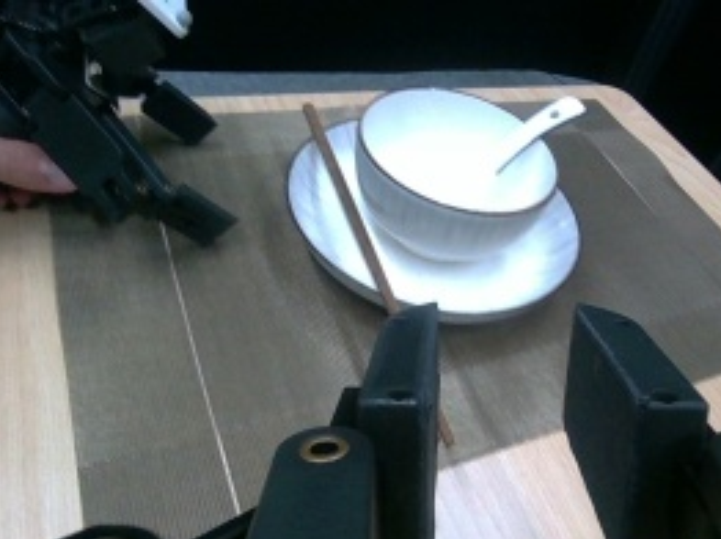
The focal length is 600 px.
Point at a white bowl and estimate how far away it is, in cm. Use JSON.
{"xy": [455, 207], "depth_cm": 29.3}
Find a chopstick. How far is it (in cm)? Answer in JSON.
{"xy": [309, 108], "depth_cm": 38.1}
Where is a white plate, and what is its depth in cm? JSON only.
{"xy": [482, 290], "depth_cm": 36.0}
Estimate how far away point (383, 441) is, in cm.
7.4
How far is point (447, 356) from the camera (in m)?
0.330
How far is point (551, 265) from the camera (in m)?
0.367
